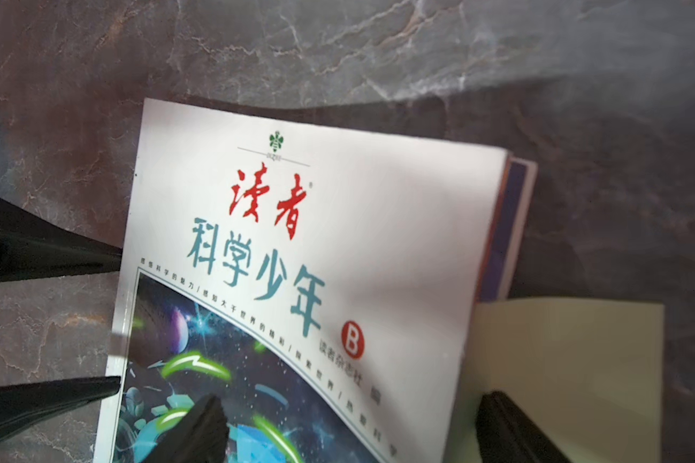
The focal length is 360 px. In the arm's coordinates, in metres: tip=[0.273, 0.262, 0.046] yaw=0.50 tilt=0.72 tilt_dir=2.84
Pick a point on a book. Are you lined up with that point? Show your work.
Book: pixel (313, 261)
Where the gripper would land if lowered vertically: (386, 385)
Offset right in the image ≈ -0.032 m
Offset up in the image ≈ 0.035 m
Image right, in the arm's axes = (cos(yaw), sin(yaw)) = (cos(0.50), sin(0.50)) = (0.878, 0.479)
Image up, in the arm's axes = (-sin(yaw), cos(yaw)) = (-0.479, 0.878)
Move = offset right · image right + offset up · image up = -0.032 · (0.878, 0.479) + 0.035 · (-0.479, 0.878) = (-0.045, 0.015) m
Goal = tip + move = (0.273, 0.262) + (-0.045, 0.015) = (0.228, 0.277) m
Length of the move = √((-0.045)² + 0.015²) = 0.047 m
Lined up (within 0.02 m)? 0.047 ≥ 0.02, so no
